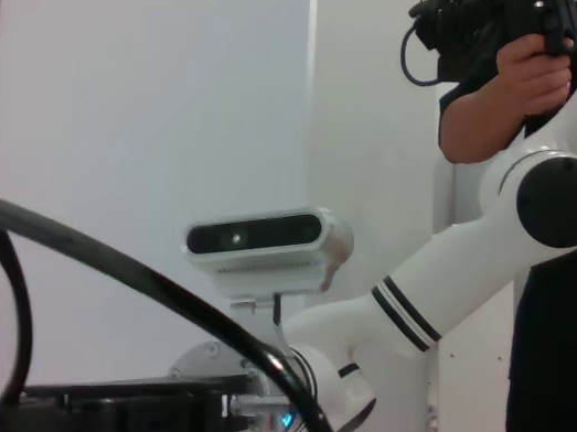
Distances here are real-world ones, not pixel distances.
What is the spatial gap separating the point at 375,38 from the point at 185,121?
1.279 metres

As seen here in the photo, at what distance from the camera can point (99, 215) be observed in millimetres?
832

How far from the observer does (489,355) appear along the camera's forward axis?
71.64 inches

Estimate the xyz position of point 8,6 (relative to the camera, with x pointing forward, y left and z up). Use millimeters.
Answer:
(881, 368, 277)

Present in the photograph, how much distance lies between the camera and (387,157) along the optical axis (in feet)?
6.401

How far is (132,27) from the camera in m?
0.863

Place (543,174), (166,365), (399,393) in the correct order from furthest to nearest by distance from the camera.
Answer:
(399,393), (166,365), (543,174)

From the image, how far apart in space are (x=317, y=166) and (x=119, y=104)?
1.116 m

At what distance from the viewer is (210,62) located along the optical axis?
0.847 m

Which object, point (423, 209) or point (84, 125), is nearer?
point (84, 125)

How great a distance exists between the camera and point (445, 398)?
182.1 centimetres

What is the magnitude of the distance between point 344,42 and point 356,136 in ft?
0.929

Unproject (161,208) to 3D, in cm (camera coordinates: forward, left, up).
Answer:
(82.6, 15.7, 0.9)

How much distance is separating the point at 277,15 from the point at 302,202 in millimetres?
241

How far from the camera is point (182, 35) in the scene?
0.855 m

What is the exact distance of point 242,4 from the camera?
2.797 feet

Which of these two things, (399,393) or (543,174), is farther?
(399,393)

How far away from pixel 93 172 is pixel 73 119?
0.075m

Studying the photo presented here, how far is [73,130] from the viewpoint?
2.793ft

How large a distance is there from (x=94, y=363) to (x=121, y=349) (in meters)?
0.036

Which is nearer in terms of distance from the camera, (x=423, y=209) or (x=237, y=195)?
(x=237, y=195)

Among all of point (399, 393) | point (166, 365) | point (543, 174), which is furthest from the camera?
point (399, 393)

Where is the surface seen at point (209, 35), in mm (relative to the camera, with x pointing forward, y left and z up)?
(852, 101, 230)
